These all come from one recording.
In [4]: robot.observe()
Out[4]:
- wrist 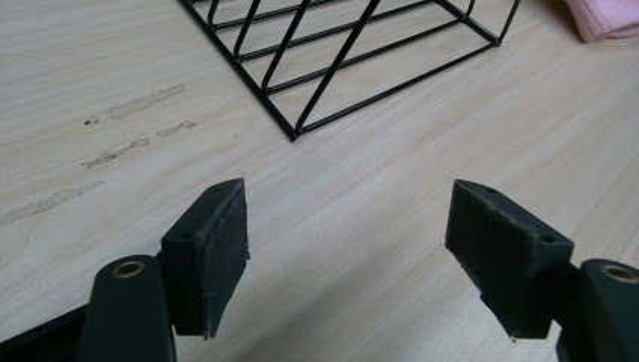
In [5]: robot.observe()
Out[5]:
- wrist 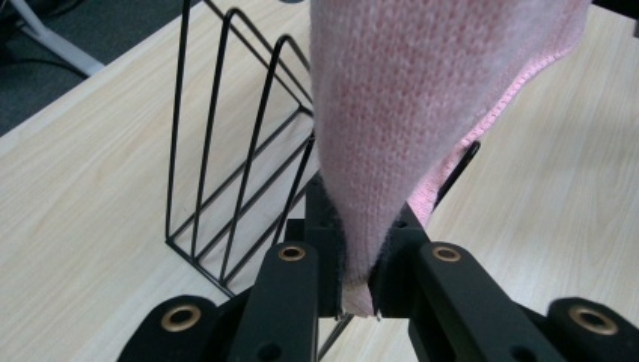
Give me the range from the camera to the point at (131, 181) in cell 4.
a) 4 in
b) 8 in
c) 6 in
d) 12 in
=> c) 6 in
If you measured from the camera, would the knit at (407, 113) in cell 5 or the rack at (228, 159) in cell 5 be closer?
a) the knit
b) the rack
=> a) the knit
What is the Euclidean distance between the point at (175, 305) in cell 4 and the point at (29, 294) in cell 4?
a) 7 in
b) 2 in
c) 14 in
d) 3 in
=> d) 3 in
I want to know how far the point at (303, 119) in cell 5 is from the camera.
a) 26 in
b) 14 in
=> b) 14 in
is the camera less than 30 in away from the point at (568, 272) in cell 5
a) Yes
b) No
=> a) Yes
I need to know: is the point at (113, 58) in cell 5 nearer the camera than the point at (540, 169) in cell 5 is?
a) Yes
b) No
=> b) No
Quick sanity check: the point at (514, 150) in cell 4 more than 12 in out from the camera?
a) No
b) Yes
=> a) No
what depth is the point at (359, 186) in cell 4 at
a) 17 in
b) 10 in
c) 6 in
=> c) 6 in
